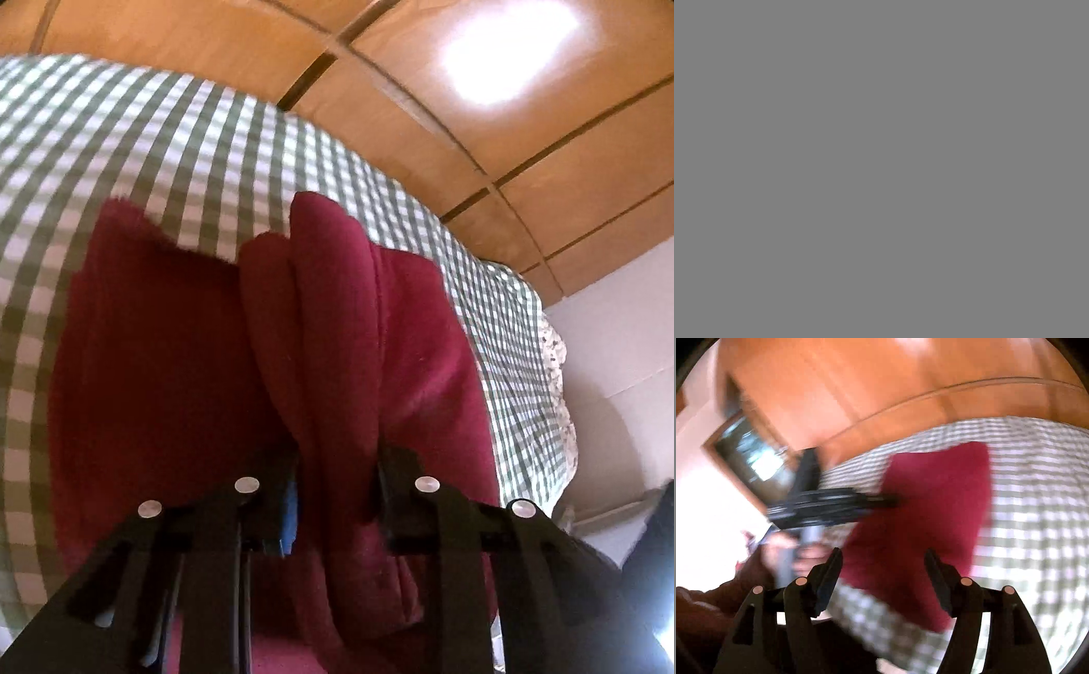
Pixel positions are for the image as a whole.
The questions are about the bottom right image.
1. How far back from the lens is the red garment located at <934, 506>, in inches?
9.7 in.
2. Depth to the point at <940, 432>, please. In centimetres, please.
41.6 cm.
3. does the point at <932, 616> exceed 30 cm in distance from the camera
No.
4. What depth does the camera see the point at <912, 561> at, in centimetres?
21.2 cm.
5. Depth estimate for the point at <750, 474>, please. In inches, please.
98.2 in.
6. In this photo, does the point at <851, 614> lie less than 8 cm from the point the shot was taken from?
No.
